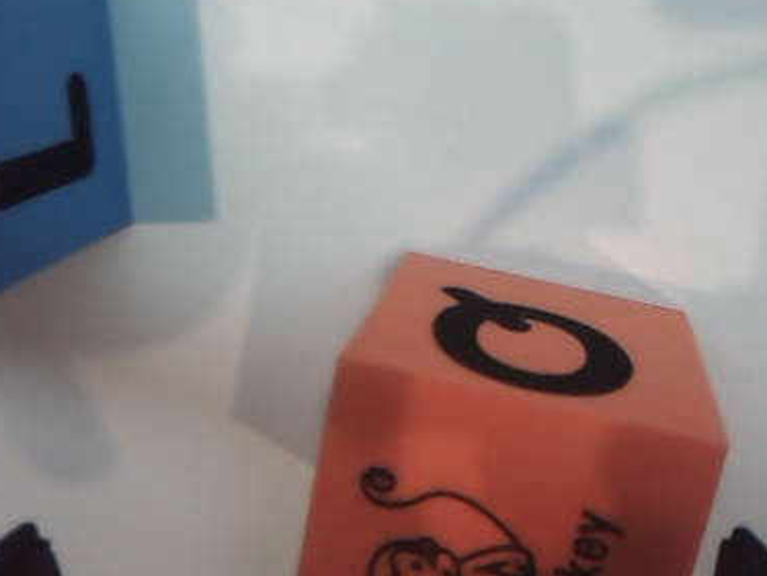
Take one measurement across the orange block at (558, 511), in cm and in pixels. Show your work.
Physical size ≈ 4.9 cm
Edges: (319, 464), (699, 540)
Size in pixels = √((699 - 319)² + (540 - 464)²) = 388 px
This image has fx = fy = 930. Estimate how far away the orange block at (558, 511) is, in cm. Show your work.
Distance from the camera = focal length · physical size / size in pixels = 930 · 4.9 / 388 = 11.7 cm
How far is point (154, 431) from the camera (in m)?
0.181
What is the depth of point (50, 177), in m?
0.146
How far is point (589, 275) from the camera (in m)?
0.164
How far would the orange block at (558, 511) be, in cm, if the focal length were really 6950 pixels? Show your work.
Distance from the camera = focal length · physical size / size in pixels = 6950 · 4.9 / 388 = 87.8 cm
